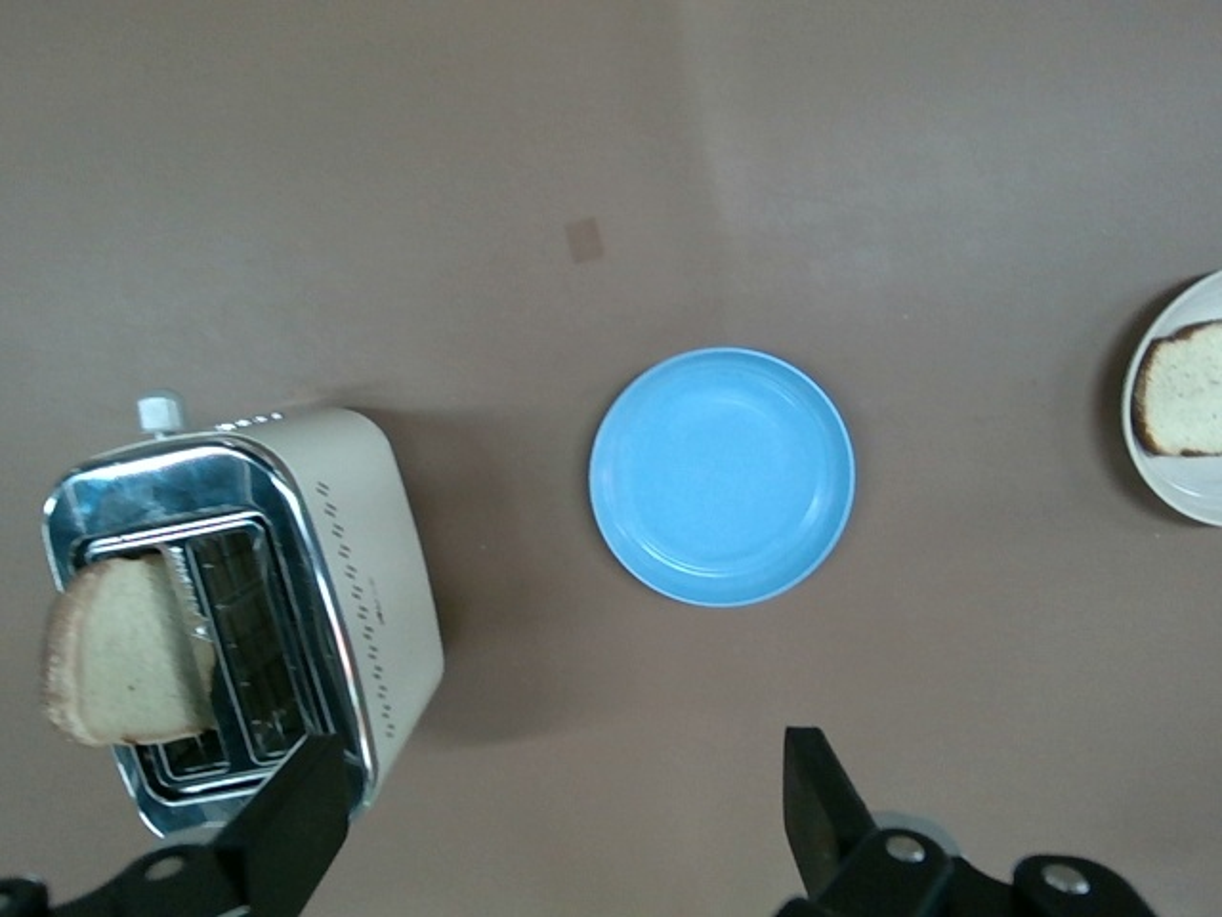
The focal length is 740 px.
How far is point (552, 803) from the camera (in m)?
0.632
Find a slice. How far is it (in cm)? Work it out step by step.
Position in the image: (128, 673)
Edge pixels: (128, 560), (128, 744)
Size in the image = 744 - 560 = 184 px
Physical size: about 9.6 cm
Depth = focal length * physical size / size in the image = 740 * 9.6 / 184 = 38.6 cm
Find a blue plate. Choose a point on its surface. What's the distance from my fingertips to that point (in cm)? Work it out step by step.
Where the fingertips would meet: at (570, 746), depth: about 16.4 cm
Blue plate: at (722, 476), depth: about 57.2 cm
Forward = object depth - fingertip depth = 57.2 - 16.4 = 40.8 cm
Right of the fingertips: about 9.2 cm
Down from the fingertips: about -5.5 cm
Total distance = sqrt(forward^2 + right^2 + down^2) = sqrt(40.8^2 + 9.2^2 + (-5.5)^2) = 42.2 cm
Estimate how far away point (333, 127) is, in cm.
54.0
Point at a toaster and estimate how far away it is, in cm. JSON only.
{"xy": [277, 524], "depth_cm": 40.5}
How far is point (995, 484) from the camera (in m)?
0.578
